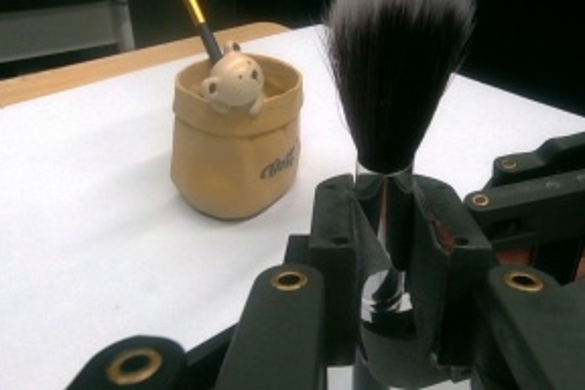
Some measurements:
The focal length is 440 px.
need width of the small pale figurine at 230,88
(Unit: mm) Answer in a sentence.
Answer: The breadth of the small pale figurine at 230,88 is about 31mm.
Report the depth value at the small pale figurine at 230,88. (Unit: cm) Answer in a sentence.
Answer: The small pale figurine at 230,88 sits 21.7cm from the camera.
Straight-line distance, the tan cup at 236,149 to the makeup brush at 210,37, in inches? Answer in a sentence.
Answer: The distance from the tan cup at 236,149 to the makeup brush at 210,37 is 3.1in.
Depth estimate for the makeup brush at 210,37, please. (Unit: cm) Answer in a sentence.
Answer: The makeup brush at 210,37 appears at a camera distance of 27.1cm.
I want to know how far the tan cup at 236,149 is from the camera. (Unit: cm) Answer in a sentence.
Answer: In camera coordinates, the tan cup at 236,149 has a depth of 24.7cm.
